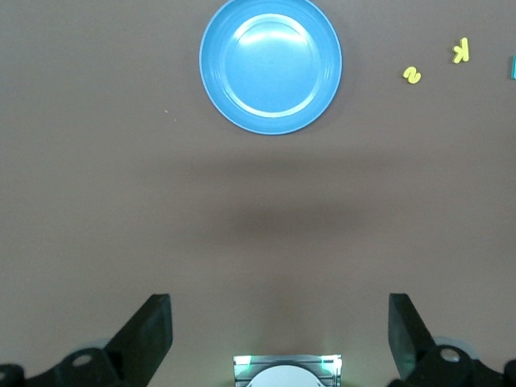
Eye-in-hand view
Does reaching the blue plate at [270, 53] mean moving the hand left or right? Left.
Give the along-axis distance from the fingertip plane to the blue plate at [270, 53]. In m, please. 0.378 m.
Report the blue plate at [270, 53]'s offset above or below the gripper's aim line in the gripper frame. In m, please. 0.184 m up.
